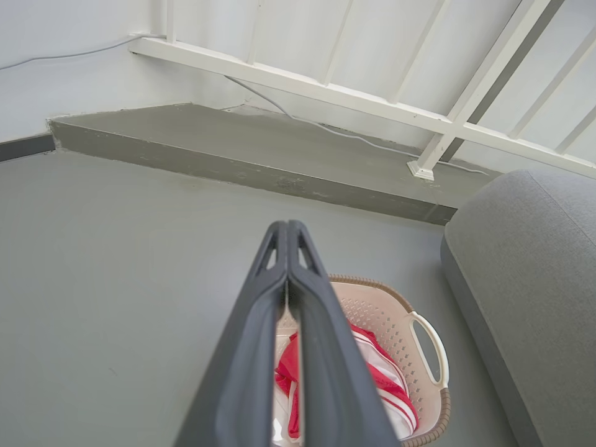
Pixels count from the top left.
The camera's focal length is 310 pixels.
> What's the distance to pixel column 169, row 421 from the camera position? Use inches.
Estimated at 16.0 inches.
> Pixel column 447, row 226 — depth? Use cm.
72.7 centimeters from the camera.
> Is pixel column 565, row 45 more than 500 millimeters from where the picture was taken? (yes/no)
yes
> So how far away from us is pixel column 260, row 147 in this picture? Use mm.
Maybe 809 millimeters.
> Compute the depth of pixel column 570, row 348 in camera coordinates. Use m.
0.430 meters, roughly.
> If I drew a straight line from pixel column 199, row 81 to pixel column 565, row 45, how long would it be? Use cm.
About 106.4 centimeters.
